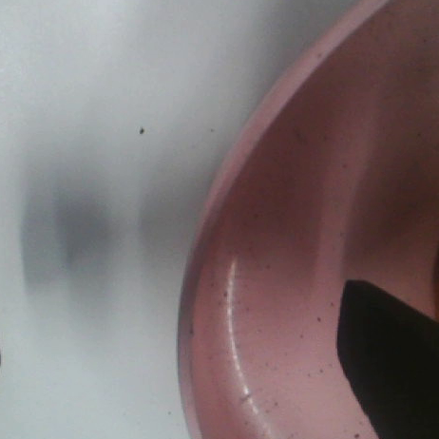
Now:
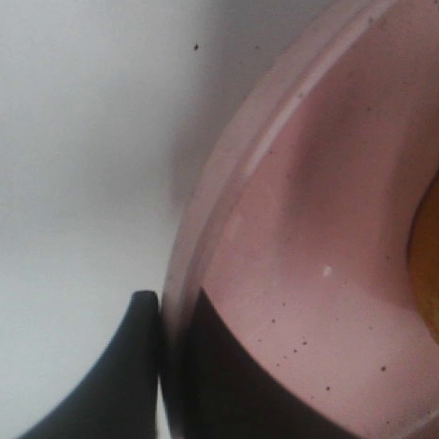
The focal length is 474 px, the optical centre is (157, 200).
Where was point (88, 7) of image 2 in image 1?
[9, 96]
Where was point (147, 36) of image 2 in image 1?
[77, 126]
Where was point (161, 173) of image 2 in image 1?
[102, 271]
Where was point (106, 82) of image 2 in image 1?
[34, 174]
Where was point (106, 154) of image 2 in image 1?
[39, 250]
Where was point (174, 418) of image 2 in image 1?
on the gripper
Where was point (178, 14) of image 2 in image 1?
[110, 103]
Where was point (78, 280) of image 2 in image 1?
[17, 383]
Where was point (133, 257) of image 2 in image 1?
[76, 361]
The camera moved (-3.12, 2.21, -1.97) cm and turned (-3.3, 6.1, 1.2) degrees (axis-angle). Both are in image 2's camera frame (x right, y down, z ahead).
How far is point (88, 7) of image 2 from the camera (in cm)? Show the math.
Match in image 1: (9, 96)
Lens distortion: small
With the camera's turn undone = (9, 96) rotated by (3.3, -6.1, -1.2) degrees = (-54, 66)
Parallax in x = -54 − 88 = -142 px
Pixels from centre = -54 − 157 = -211 px
Depth = (focal length × move right − pixels from centre × move ahead) / parallax = (474 × (-3.12) − (-211) × (-1.97)) / (-142) = (-1478.88 − 415.67) / (-142) = -1894.55 / (-142) = 13.3 cm
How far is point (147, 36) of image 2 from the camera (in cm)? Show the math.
Match in image 1: (77, 126)
Lens distortion: small
With the camera's turn undone = (77, 126) rotated by (3.3, -6.1, -1.2) degrees = (21, 98)
Parallax in x = 21 − 147 = -126 px
Pixels from centre = 21 − 157 = -136 px
Depth = (focal length × move right − pixels from centre × move ahead) / parallax = (474 × (-3.12) − (-136) × (-1.97)) / (-126) = (-1478.88 − 267.92) / (-126) = -1746.8 / (-126) = 13.9 cm
